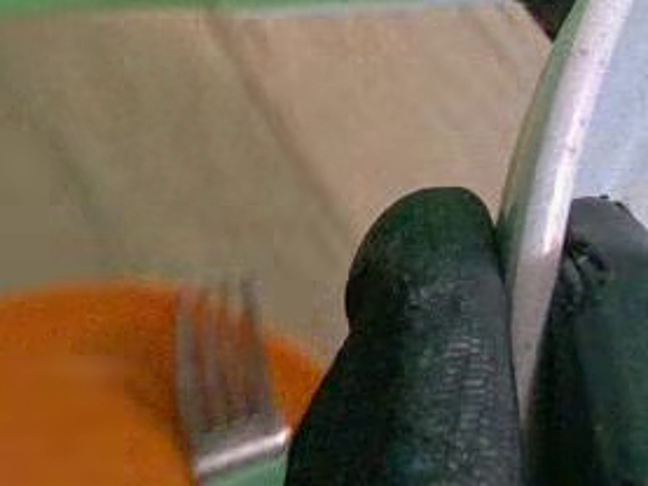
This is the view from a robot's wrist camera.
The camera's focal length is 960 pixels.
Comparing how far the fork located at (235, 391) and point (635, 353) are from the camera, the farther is the fork located at (235, 391).
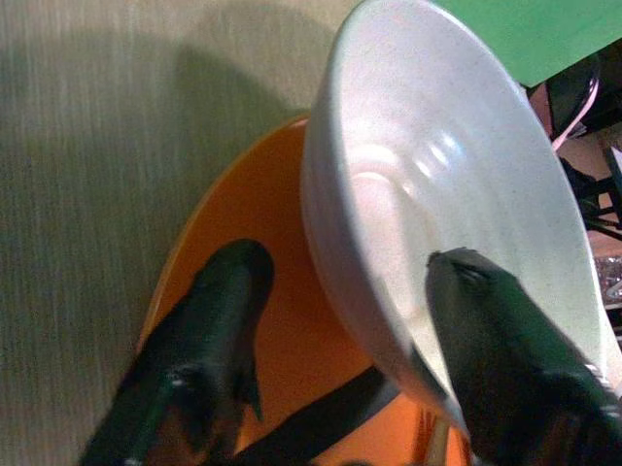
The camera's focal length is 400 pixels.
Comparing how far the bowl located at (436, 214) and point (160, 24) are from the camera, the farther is the bowl located at (436, 214).
